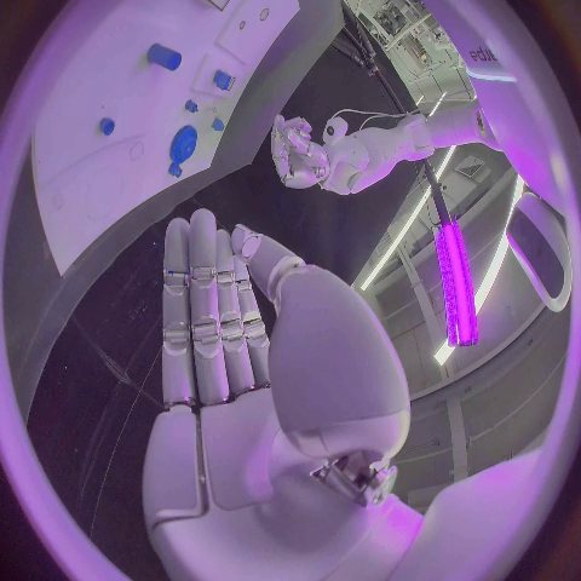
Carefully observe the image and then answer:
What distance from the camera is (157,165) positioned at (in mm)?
188

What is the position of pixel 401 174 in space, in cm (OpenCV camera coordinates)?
(92.1, -73.9, 99.3)

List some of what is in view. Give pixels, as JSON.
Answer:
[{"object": "board", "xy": [109, 159]}]

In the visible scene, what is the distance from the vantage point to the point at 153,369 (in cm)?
53.8

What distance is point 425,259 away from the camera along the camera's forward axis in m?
2.132

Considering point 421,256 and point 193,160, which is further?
point 421,256

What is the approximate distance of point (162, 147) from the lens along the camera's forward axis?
0.173m

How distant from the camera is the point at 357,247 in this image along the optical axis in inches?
48.83

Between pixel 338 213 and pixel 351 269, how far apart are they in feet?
1.372

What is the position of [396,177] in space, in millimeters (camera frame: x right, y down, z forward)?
(869, -712, 1000)

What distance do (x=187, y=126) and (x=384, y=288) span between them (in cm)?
336.2

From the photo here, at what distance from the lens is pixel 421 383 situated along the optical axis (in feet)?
5.408

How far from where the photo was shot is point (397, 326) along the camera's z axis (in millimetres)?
2314

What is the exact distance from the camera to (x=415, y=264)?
2.271m

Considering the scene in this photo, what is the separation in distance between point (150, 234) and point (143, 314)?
1.193 ft

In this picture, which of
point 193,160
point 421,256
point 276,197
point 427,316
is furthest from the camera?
point 421,256

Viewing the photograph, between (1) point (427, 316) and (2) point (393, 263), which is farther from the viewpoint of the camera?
(2) point (393, 263)

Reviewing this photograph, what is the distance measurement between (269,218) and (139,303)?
84.5 centimetres
